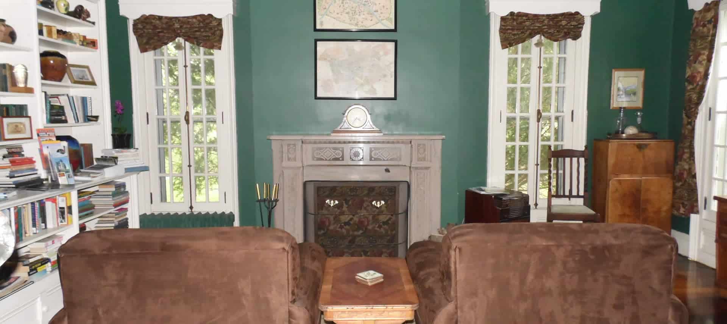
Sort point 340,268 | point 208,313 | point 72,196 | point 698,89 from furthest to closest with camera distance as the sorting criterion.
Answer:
point 698,89, point 72,196, point 340,268, point 208,313

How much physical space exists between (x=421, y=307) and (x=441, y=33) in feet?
10.7

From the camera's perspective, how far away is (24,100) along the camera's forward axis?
290 cm

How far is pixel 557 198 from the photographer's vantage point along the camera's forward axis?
4.81 meters

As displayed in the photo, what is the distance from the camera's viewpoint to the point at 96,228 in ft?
11.5

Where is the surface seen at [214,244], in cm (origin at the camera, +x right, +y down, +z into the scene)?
(-56, 31, 176)

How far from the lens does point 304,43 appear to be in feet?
15.2

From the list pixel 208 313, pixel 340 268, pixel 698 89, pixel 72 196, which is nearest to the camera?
pixel 208 313

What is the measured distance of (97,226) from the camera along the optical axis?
3502 mm

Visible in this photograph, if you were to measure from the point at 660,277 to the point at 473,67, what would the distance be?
3120mm

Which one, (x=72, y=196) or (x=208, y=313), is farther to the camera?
(x=72, y=196)

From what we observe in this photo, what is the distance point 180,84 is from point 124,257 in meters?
3.17

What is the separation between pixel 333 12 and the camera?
4582 mm

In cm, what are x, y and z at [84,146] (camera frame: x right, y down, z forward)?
(-208, -12, 349)

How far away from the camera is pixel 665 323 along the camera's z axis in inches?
76.0

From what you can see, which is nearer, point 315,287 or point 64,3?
point 315,287

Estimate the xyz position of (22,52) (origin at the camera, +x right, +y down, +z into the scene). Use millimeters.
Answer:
(-2081, -666, 2863)

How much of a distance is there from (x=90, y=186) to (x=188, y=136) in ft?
5.07

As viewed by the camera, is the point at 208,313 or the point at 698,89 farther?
the point at 698,89

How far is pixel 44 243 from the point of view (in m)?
2.88

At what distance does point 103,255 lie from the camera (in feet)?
5.73

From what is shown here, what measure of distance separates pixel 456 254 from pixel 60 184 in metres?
2.53

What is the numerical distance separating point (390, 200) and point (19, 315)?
9.40ft
